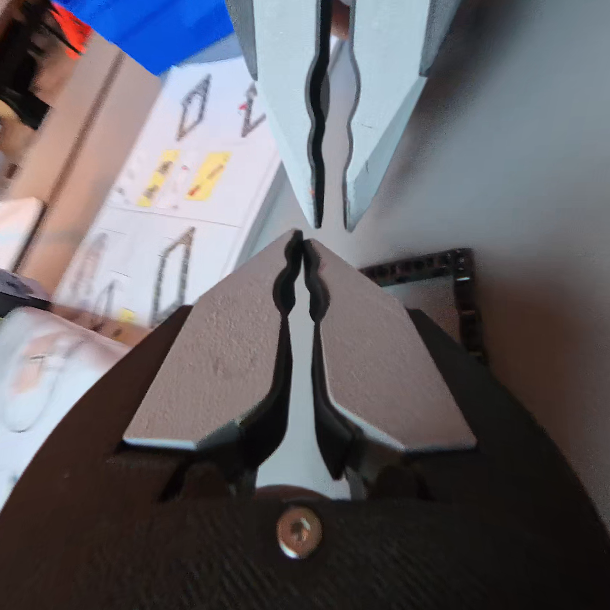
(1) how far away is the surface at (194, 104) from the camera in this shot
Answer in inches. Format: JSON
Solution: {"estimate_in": 12}
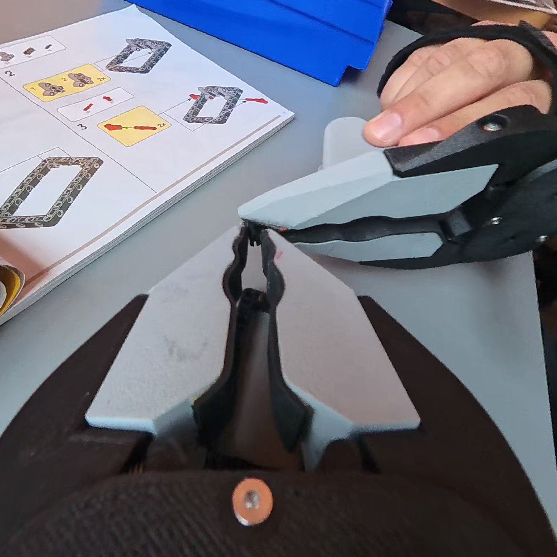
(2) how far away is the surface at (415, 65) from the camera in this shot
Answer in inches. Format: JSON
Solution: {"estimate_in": 7}
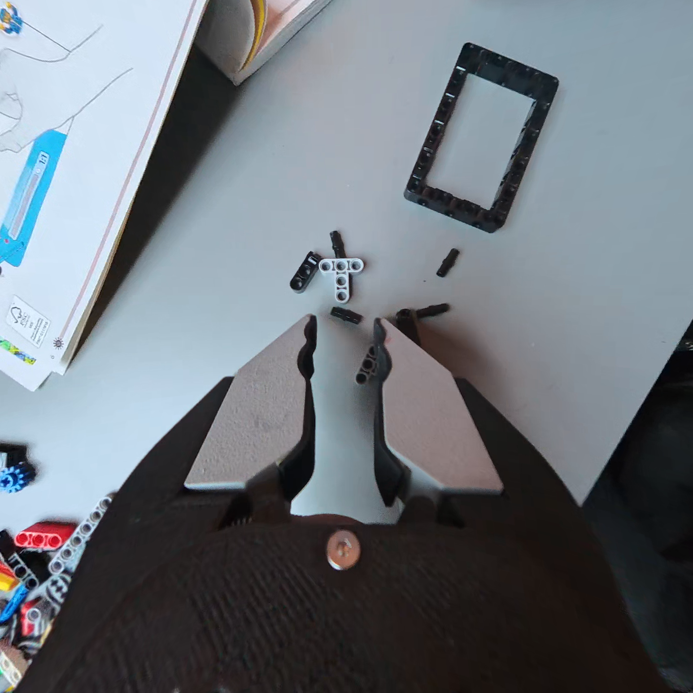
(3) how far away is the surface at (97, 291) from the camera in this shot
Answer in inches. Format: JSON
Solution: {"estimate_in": 6}
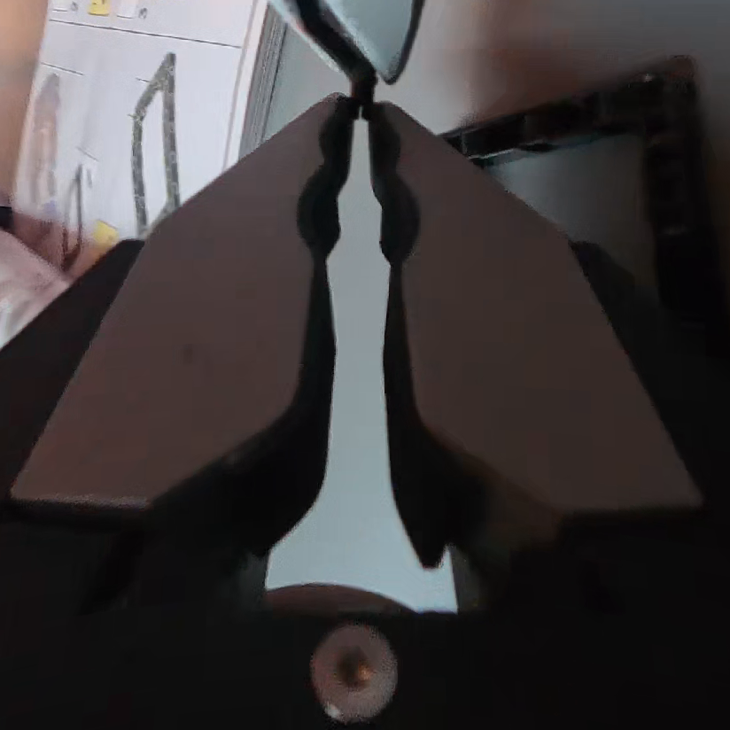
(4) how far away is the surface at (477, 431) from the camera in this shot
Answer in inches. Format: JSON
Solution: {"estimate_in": 3}
